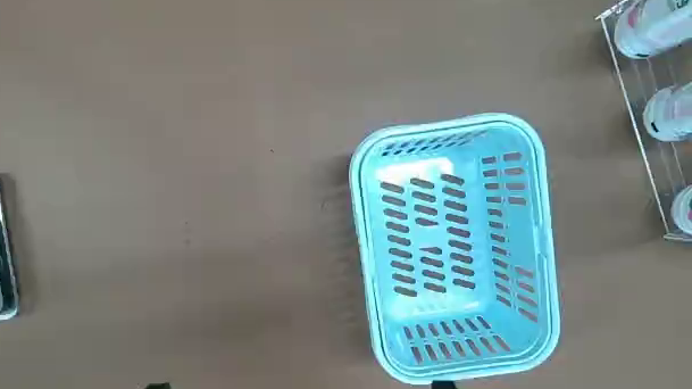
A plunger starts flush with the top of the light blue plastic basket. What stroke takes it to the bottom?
~0.147 metres
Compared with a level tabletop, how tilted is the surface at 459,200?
~2 deg
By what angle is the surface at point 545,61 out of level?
~0 deg
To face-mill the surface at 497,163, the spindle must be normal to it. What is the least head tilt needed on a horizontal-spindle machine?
~4 deg
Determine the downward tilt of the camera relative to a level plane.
~89 deg
